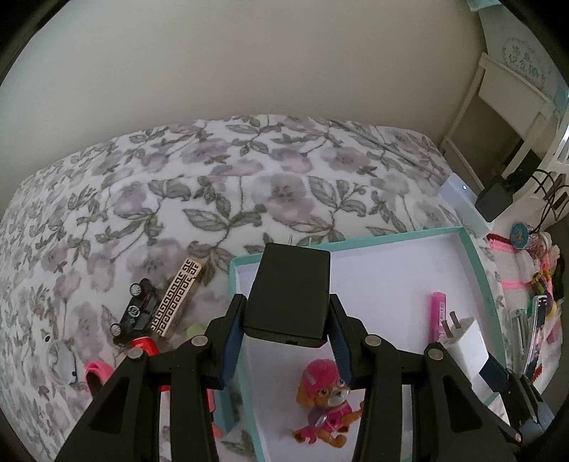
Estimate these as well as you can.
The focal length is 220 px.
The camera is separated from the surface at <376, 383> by 2.1 in.
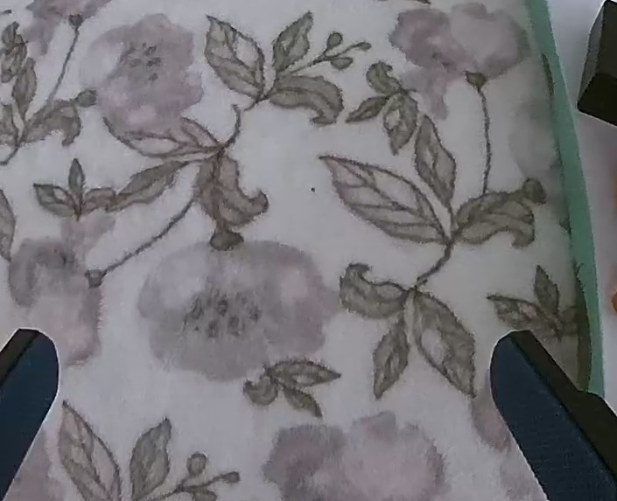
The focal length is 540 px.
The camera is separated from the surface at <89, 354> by 8.3 in.
